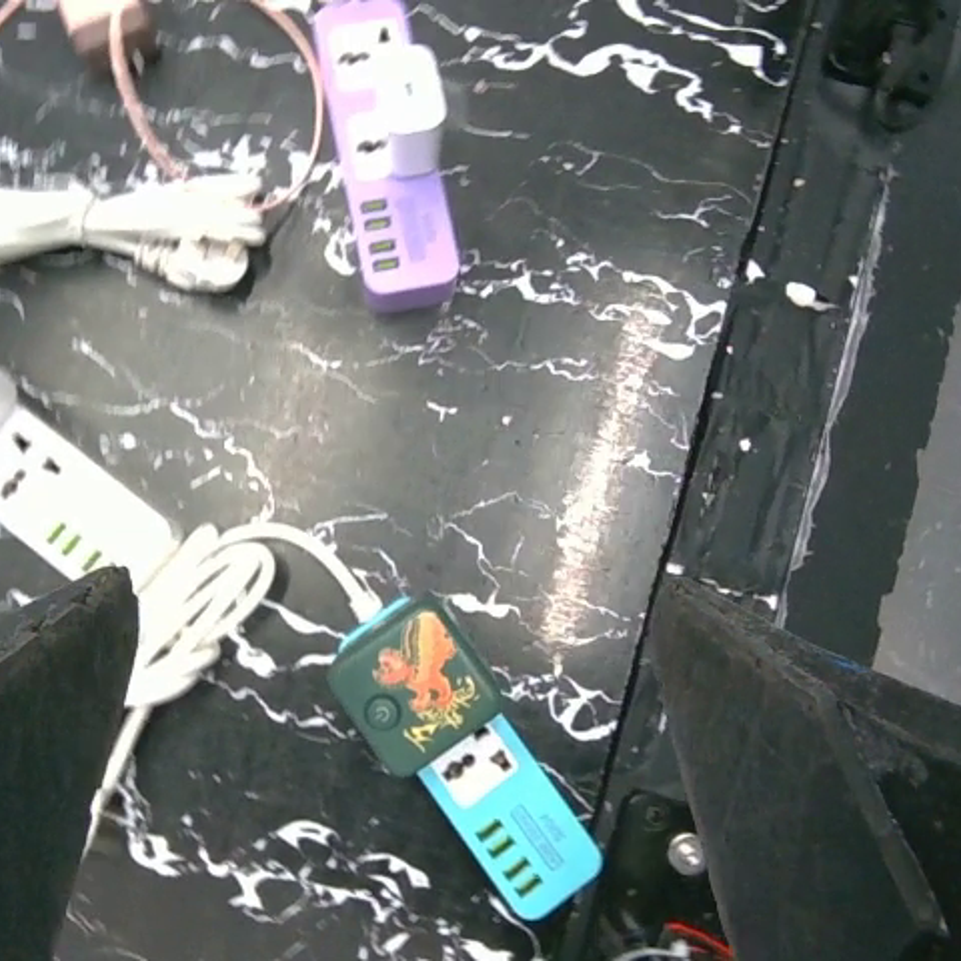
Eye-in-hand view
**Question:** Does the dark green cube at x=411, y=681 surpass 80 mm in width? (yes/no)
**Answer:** No.

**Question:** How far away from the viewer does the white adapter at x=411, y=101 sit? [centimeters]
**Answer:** 39.8

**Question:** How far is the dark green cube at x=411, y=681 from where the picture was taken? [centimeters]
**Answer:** 35.1

